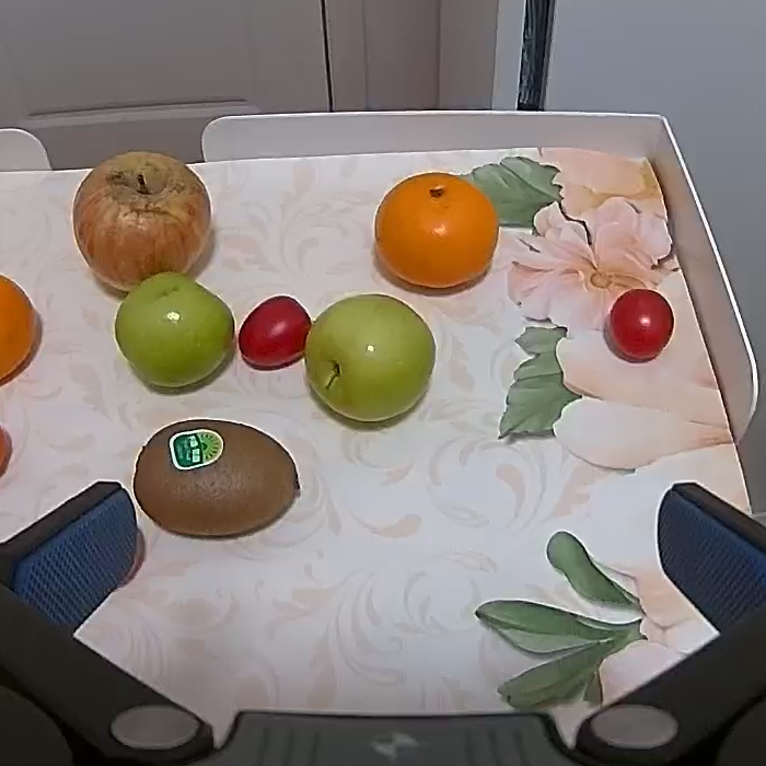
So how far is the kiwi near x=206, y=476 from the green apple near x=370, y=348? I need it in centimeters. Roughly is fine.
About 9 centimeters.

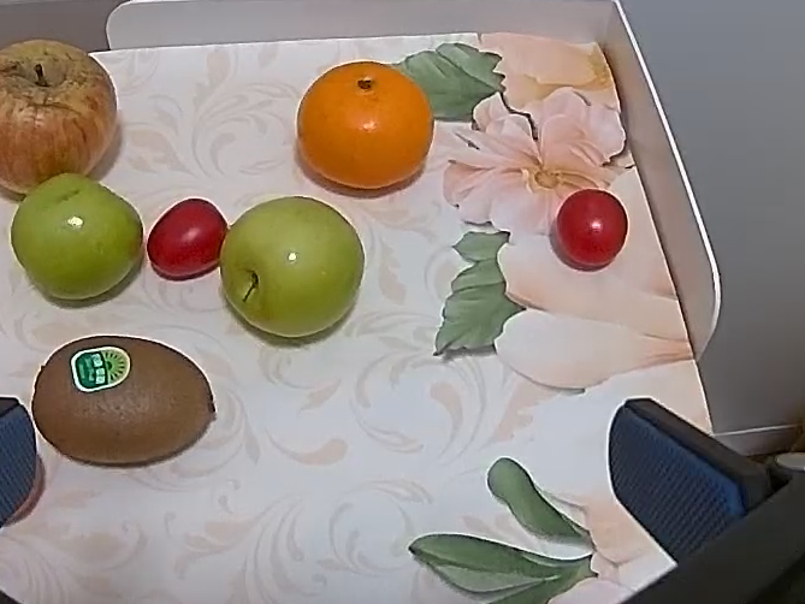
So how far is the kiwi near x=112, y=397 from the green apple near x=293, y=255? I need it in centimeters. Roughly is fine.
About 8 centimeters.

